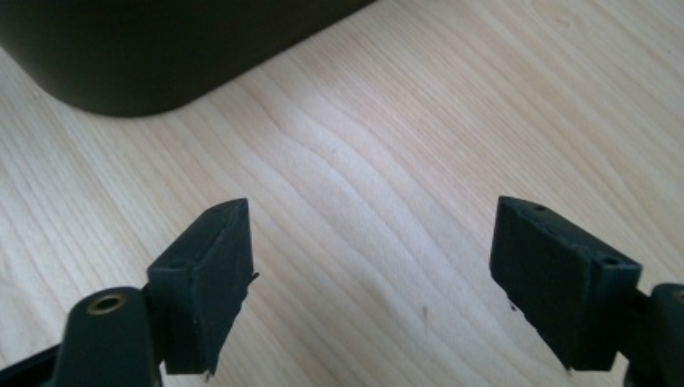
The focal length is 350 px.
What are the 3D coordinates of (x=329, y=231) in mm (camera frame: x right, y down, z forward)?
(-5, 15, 141)

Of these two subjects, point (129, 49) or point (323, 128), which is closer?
point (129, 49)

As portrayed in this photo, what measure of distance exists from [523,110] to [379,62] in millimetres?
81

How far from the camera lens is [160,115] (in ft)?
0.474

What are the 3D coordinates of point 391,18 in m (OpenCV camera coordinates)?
(0.027, -0.095, 0.191)

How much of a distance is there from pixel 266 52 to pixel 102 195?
0.090 m

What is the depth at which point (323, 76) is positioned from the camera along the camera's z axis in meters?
0.168

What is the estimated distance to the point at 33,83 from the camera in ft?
0.456

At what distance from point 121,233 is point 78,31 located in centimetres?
6.6

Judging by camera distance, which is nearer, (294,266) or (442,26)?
(294,266)

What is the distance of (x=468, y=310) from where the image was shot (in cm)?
14.1

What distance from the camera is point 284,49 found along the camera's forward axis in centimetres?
16.6

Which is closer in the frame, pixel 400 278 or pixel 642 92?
pixel 400 278

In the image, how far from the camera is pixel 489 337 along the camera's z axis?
13.8cm

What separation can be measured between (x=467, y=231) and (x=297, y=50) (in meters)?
0.116

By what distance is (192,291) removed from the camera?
0.062 meters

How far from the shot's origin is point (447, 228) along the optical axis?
152 millimetres
